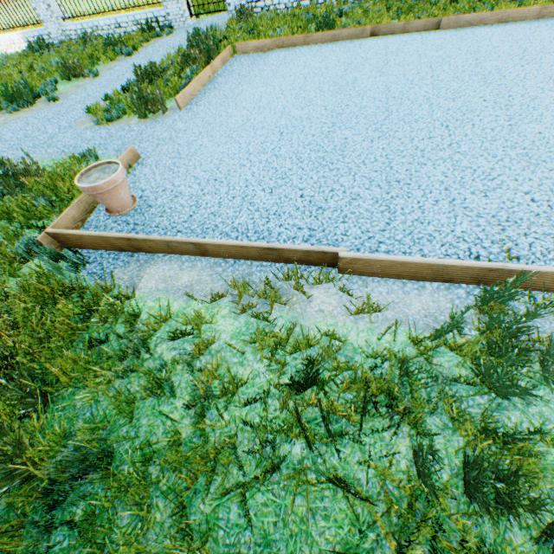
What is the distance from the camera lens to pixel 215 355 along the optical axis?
212 centimetres

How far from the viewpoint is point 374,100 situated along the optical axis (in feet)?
13.0

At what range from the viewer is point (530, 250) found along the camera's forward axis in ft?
6.94

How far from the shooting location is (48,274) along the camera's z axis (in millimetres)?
2852

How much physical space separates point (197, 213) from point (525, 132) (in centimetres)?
365

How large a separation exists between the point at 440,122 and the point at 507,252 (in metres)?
2.10

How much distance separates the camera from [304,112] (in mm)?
4047

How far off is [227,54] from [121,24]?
7.76m

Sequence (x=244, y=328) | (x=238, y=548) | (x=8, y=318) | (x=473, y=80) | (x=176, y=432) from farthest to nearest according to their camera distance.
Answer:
(x=473, y=80) > (x=8, y=318) > (x=244, y=328) > (x=176, y=432) > (x=238, y=548)

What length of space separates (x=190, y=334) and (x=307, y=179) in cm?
200

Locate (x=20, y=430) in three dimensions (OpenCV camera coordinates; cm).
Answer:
(-155, 93, 168)

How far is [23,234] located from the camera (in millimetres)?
3445

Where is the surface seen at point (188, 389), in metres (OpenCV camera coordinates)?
(-0.64, 0.81, 1.99)

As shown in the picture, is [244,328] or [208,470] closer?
[208,470]

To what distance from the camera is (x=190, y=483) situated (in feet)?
5.19

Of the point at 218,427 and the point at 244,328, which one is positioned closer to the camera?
the point at 218,427

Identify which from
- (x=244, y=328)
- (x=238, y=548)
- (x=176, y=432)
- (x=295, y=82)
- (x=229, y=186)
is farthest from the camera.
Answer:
(x=295, y=82)

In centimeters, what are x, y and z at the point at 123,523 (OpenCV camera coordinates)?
(-87, 140, 157)

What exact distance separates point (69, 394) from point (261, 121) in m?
3.99

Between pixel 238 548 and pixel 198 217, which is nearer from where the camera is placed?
pixel 238 548

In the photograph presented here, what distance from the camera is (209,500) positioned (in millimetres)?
1491

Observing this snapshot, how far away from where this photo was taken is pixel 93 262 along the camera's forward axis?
2.94 metres

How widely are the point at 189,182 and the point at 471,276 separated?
119 inches
